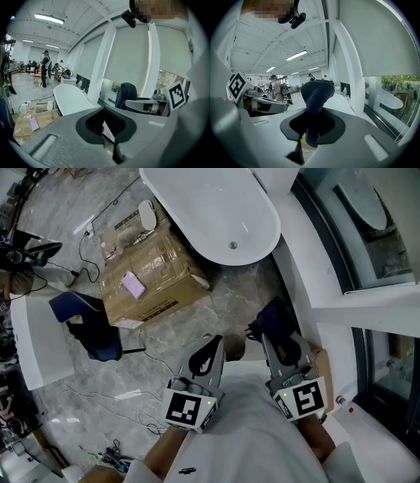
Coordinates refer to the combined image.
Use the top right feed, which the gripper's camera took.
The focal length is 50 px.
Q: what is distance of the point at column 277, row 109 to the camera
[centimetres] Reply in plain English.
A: It's 11.2 centimetres away.
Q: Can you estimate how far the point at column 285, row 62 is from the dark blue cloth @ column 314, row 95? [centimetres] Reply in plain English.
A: approx 396.5 centimetres
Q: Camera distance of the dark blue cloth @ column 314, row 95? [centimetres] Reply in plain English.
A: I'd estimate 8.2 centimetres.
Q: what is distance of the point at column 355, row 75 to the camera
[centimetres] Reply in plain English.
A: Around 65.8 centimetres.
